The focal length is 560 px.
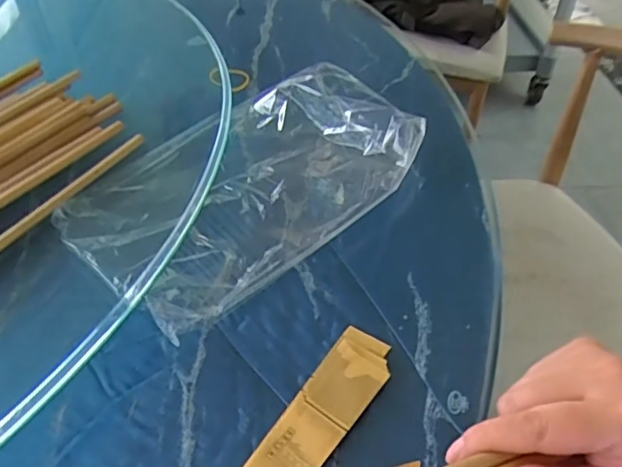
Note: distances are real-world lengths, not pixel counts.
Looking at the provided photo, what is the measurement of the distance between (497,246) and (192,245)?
232 millimetres

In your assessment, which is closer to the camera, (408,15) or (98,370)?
(98,370)

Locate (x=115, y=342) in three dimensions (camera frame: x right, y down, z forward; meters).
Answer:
(-0.128, 0.071, 0.364)

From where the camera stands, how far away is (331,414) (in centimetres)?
31.9

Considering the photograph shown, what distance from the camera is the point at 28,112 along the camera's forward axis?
475mm

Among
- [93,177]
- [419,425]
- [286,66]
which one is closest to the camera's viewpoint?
[419,425]

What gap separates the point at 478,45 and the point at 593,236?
626 mm

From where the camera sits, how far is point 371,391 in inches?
12.95

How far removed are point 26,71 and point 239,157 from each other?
0.23m

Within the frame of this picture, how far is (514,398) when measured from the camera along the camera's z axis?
260 mm

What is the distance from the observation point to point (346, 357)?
34.5 centimetres

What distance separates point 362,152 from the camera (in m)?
0.47

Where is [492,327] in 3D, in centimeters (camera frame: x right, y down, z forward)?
(12.0, 6.2, 36.9)

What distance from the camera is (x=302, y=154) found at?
49.0 centimetres

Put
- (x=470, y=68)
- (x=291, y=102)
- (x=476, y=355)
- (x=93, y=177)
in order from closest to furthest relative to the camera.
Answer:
(x=476, y=355), (x=93, y=177), (x=291, y=102), (x=470, y=68)

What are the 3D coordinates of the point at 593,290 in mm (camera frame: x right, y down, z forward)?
(399, 81, 786)

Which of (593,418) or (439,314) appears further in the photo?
(439,314)

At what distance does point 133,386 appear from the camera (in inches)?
13.45

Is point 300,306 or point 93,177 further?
point 93,177

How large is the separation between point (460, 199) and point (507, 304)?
1.198 ft

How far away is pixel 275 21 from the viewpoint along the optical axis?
71.9cm

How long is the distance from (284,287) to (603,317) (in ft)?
1.85

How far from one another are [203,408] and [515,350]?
1.684 feet
